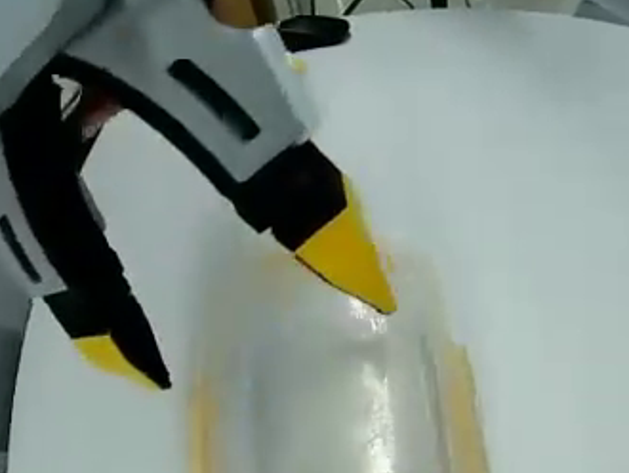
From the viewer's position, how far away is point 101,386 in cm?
25.6

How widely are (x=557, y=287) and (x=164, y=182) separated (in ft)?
1.14

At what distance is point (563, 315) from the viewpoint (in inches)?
8.41

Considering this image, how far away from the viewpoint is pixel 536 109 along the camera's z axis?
333 mm

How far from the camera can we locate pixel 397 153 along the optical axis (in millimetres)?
324

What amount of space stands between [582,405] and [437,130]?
0.25 metres

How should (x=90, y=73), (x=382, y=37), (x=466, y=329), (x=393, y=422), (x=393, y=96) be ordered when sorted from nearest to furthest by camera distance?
(x=90, y=73)
(x=393, y=422)
(x=466, y=329)
(x=393, y=96)
(x=382, y=37)

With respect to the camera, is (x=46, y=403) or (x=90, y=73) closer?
(x=90, y=73)

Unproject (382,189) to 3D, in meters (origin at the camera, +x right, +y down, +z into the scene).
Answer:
(0.051, -0.036, 0.303)

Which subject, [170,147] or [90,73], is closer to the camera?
[90,73]

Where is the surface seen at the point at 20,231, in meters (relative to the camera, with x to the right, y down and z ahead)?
(-0.104, -0.006, 0.114)

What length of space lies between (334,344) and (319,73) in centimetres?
31.6

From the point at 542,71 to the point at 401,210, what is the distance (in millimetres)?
269

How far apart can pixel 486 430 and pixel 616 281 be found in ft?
0.46

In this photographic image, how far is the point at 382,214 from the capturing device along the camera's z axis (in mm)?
289

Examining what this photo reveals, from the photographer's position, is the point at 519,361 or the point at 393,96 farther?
the point at 393,96

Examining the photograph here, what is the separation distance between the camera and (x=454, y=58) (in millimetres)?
408

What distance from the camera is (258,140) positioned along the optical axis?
0.283 feet

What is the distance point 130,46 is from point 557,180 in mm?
308

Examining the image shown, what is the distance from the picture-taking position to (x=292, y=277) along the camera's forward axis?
10.76 inches

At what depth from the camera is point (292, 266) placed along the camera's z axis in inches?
10.98

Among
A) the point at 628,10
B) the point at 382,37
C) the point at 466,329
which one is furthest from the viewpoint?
the point at 628,10

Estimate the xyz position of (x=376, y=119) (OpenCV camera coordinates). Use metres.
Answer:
(0.054, -0.109, 0.357)
